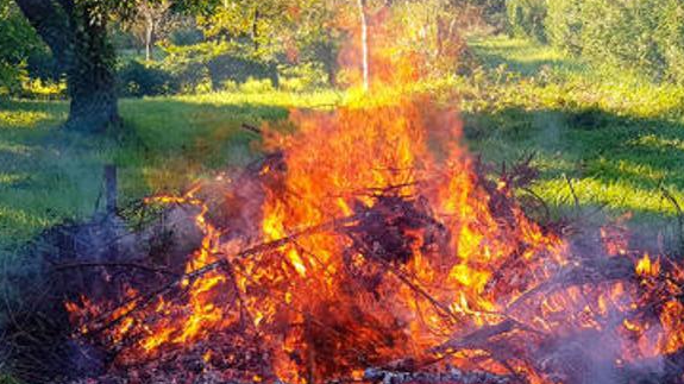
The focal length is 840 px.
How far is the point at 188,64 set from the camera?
25535 millimetres

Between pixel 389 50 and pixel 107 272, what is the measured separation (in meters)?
15.1

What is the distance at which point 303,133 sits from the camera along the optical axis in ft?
21.4

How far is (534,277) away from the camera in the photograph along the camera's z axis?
193 inches

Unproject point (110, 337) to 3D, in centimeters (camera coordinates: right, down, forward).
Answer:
(-137, 86, 504)

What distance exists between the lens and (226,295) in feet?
16.7

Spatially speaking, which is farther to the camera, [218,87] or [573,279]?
[218,87]

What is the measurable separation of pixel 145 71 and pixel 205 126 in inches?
411

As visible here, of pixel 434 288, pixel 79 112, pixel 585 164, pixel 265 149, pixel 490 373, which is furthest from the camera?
pixel 79 112

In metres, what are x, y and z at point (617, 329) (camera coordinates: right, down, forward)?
(1.51, 0.75, 4.48)

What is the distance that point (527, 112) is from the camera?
13.7 metres

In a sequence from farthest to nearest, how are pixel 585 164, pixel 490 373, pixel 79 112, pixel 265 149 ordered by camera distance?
1. pixel 79 112
2. pixel 585 164
3. pixel 265 149
4. pixel 490 373

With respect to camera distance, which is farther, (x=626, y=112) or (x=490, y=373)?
(x=626, y=112)

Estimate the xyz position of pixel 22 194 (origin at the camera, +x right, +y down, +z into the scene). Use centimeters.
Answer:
(-353, 3, 959)

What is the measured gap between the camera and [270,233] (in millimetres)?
5437

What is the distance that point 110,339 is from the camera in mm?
5034

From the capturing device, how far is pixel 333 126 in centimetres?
708

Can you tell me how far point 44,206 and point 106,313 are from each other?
4262mm

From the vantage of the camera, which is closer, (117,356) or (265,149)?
(117,356)

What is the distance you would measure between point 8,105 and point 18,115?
5.24ft

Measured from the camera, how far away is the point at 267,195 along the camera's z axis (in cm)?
564

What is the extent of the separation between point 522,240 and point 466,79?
1223cm

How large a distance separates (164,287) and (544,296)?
2.15 metres
